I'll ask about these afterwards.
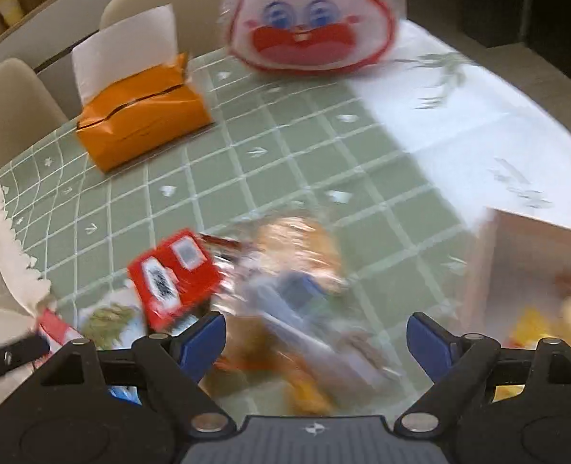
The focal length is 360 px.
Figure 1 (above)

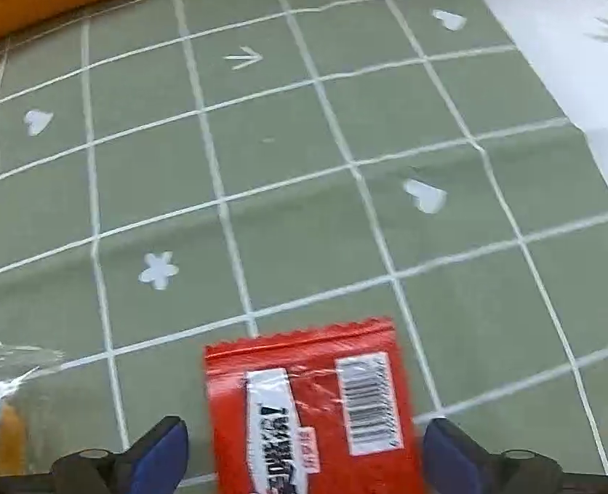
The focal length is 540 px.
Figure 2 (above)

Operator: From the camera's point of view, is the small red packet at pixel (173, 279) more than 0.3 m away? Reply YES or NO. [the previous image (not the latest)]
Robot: NO
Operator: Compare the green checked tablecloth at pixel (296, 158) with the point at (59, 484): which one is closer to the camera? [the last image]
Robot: the point at (59, 484)
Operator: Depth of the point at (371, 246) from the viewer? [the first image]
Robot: 0.270 m
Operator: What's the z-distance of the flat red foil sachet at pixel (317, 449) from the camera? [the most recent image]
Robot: 0.151 m
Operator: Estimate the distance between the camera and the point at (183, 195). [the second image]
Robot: 0.204 m
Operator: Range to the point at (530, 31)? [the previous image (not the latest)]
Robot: 1.582 m
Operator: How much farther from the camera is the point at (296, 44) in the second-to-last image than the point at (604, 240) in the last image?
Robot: 0.192 m
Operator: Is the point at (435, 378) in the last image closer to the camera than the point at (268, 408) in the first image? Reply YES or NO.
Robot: YES
